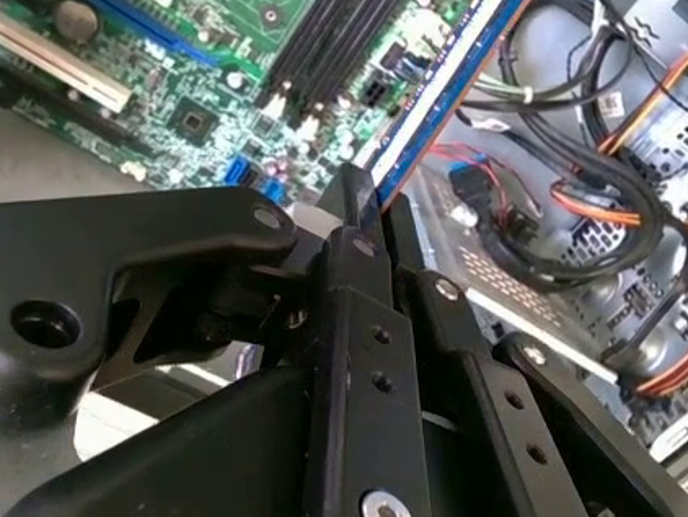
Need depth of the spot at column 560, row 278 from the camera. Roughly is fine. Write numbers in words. Thirty-one centimetres
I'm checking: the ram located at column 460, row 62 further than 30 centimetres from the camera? No
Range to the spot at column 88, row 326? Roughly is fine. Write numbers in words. Seven centimetres
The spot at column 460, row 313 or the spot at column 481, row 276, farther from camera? The spot at column 481, row 276
